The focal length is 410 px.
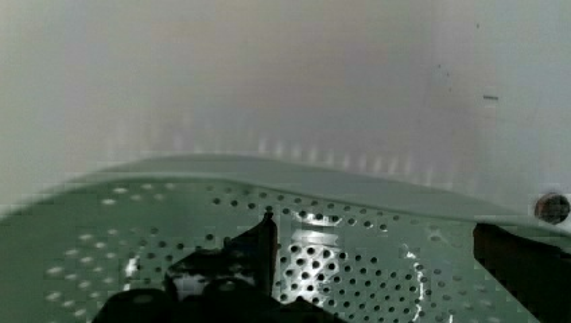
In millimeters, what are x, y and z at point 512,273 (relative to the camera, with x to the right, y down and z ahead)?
(74, 39, 139)

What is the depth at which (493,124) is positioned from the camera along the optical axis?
0.675 feet

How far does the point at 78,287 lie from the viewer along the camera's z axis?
198 millimetres

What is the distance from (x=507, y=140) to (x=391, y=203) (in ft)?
0.215

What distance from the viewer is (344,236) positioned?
206mm

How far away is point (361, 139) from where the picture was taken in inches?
8.14

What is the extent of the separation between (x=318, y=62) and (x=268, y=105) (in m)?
0.031

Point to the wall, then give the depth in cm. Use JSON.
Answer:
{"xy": [313, 80], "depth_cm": 19.9}

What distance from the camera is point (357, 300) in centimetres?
20.6

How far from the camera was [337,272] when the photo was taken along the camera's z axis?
20.5 cm

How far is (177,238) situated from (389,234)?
104 mm

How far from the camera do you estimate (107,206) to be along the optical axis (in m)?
0.198

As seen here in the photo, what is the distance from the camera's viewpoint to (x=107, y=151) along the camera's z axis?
0.203 m

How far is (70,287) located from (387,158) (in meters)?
0.165

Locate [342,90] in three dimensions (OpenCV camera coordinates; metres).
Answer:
(0.024, -0.032, 0.200)
